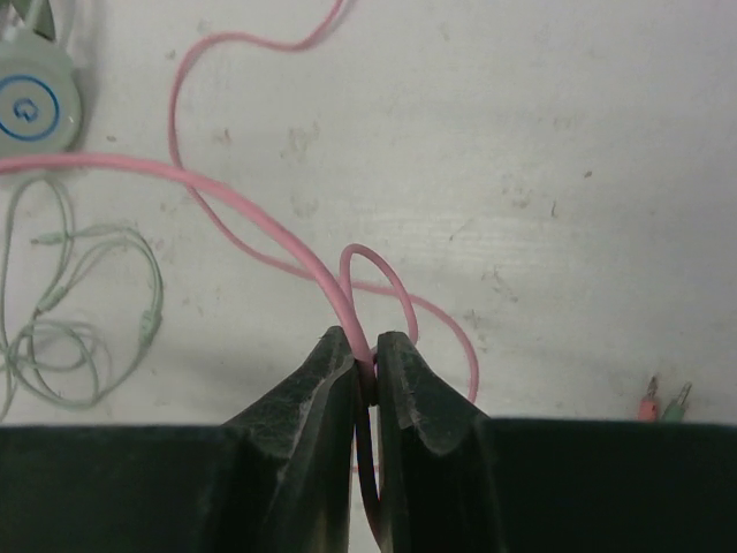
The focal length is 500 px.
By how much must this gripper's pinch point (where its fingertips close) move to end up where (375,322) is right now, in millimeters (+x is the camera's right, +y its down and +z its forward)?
(6, 14, 199)

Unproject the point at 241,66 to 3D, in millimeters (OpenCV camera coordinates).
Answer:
(-101, -166, 396)

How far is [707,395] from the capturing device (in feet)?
0.893

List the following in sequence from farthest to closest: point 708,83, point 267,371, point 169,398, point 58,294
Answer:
point 58,294 > point 169,398 > point 267,371 > point 708,83

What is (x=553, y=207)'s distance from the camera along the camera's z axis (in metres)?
0.306

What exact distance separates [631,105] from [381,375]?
10.33 inches

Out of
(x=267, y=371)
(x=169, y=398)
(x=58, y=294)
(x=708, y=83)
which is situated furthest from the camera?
(x=58, y=294)

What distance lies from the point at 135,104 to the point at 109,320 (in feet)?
0.627

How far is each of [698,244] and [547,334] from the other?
97 mm

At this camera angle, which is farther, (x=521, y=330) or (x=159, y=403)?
(x=159, y=403)

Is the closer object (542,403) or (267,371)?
(542,403)

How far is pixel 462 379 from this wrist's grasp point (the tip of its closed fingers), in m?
0.192

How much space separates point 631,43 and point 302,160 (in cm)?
22.7

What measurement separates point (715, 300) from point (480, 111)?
178 millimetres

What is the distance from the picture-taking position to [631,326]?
28.8 centimetres

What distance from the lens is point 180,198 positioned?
0.415 metres

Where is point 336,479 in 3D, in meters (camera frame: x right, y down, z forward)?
(-0.006, 0.037, 0.091)

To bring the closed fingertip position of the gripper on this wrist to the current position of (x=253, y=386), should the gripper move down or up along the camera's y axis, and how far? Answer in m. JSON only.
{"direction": "down", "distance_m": 0.066}

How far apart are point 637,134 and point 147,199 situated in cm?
37.4

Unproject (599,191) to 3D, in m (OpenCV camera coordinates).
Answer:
(0.139, -0.051, 0.296)

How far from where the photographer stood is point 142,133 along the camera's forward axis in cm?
43.3

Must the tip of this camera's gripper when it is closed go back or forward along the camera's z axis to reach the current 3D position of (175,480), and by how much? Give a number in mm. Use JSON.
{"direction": "back", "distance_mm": 118}

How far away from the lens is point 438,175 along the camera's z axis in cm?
33.4

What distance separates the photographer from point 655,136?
28.5 centimetres

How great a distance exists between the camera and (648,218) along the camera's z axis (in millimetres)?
286

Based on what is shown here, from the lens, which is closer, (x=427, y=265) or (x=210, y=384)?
(x=427, y=265)

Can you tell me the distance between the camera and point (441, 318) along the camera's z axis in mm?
331
